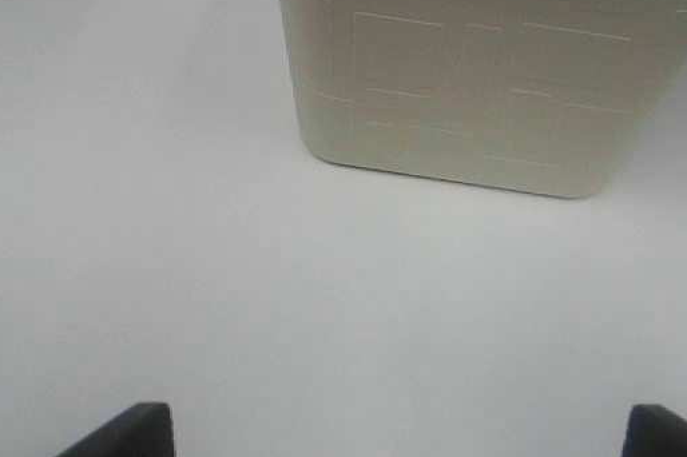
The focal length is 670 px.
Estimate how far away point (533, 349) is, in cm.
39.9
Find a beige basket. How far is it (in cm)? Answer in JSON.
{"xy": [500, 83], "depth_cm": 37.3}
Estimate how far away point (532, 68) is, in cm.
36.1
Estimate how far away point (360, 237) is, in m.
0.433
